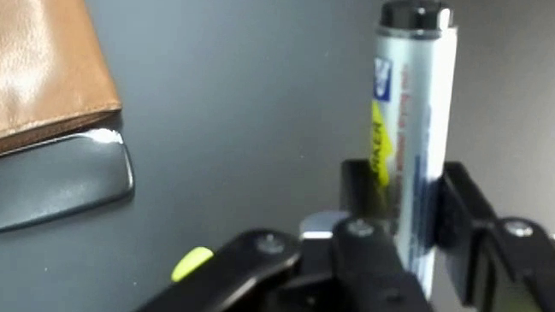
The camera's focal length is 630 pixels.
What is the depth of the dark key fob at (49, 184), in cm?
29.0
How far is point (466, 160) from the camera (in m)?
0.350
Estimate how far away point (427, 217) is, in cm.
16.2
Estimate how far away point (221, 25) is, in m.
0.335
